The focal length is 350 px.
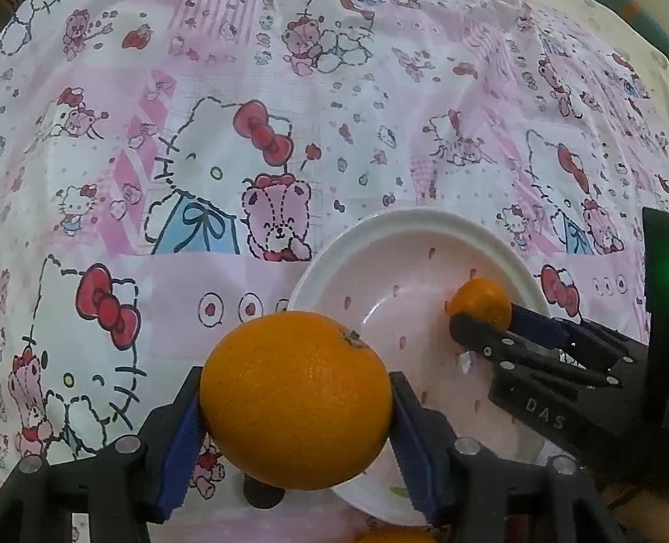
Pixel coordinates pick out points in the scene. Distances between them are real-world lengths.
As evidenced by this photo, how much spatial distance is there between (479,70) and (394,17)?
0.112 meters

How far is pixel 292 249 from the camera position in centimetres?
21.6

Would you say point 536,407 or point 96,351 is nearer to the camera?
point 536,407

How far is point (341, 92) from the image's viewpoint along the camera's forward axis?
0.260m

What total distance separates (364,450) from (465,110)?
0.311 m

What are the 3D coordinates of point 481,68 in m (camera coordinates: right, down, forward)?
(0.166, -0.223, 0.315)

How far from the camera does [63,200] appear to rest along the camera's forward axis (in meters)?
0.164

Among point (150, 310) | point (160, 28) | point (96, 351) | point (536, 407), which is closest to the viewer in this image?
point (536, 407)

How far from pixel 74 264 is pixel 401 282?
8.00 inches

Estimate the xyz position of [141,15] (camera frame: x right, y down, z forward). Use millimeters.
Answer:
(-170, -245, 225)

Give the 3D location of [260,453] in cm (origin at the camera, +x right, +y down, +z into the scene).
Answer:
(-1.9, 4.8, 8.3)

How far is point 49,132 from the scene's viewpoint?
0.581 ft

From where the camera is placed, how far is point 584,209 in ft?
0.958

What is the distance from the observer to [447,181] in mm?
262

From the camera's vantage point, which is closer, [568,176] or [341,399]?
[341,399]

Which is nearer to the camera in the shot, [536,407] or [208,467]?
[536,407]

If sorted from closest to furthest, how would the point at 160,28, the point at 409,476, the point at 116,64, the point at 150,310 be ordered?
the point at 409,476 → the point at 150,310 → the point at 116,64 → the point at 160,28

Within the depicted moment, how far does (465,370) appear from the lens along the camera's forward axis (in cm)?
22.4

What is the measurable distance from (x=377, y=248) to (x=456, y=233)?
6.2 centimetres

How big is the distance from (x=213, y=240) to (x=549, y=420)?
7.74 inches

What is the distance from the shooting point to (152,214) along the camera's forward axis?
0.191m

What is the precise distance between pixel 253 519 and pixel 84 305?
0.499ft

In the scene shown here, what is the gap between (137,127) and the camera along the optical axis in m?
0.207
